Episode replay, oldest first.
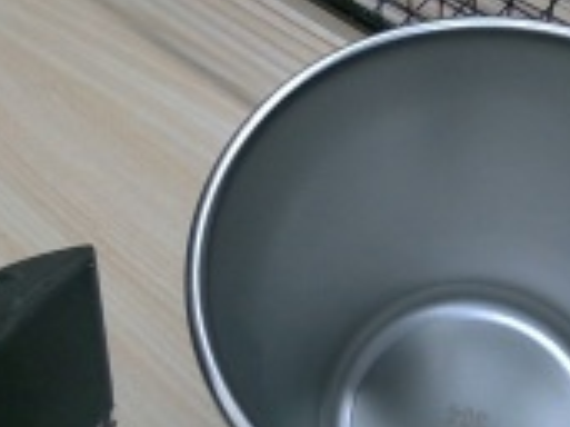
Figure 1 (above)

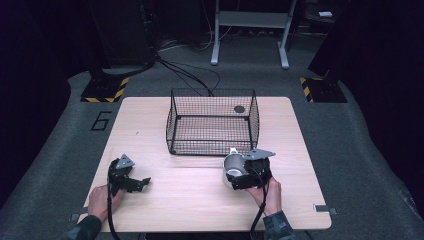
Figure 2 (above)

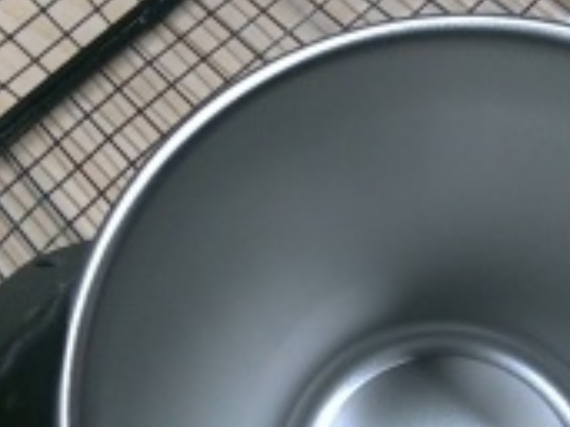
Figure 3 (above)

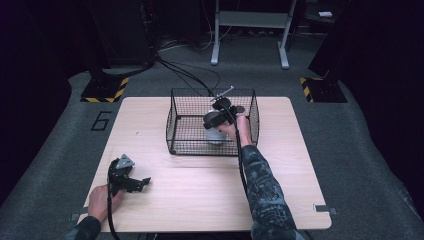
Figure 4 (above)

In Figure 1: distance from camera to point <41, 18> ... 29.6 centimetres
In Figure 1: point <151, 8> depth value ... 28.9 centimetres
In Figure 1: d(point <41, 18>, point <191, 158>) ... 9.8 centimetres
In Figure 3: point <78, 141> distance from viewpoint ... 24.3 centimetres
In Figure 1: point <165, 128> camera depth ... 25.5 centimetres
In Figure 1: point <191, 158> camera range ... 24.6 centimetres
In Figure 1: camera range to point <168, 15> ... 28.5 centimetres
